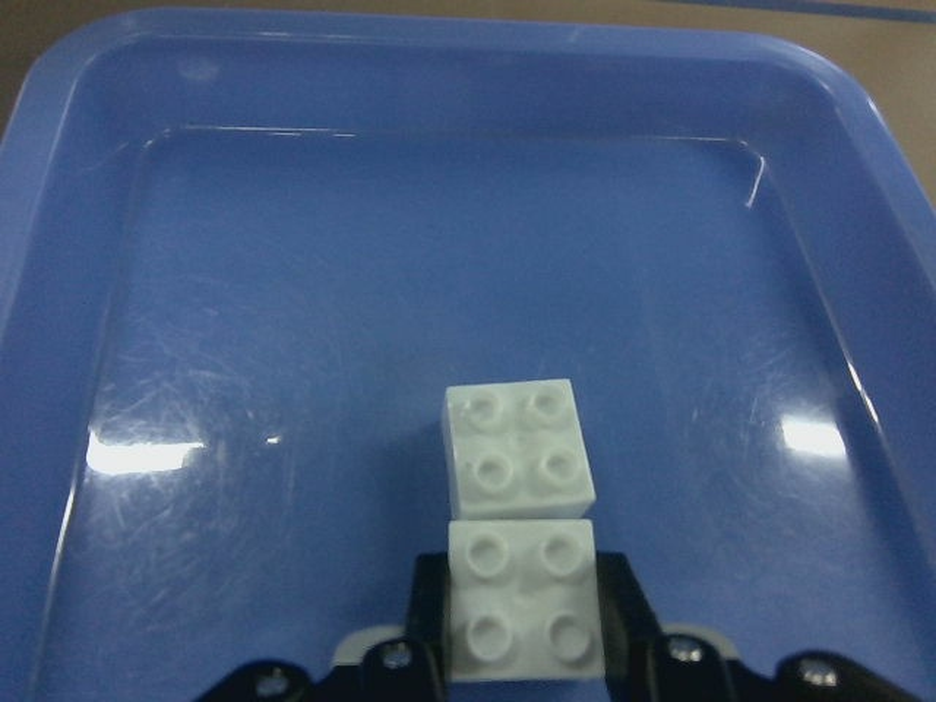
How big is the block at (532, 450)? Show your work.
Physical size ≈ 3.3 cm
Edge pixels: (446, 457), (584, 447)
Size in pixels = √((584 - 446)² + (457 - 447)²) = 138 px
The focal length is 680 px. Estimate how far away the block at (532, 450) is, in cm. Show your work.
Depth = focal length × physical size / size in pixels = 680 × 3.3 / 138 = 16.3 cm
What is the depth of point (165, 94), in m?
0.219
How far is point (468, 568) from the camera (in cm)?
14.3
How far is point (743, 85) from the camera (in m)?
0.241
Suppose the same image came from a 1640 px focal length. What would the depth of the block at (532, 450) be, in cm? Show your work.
Depth = focal length × physical size / size in pixels = 1640 × 3.3 / 138 = 39.2 cm
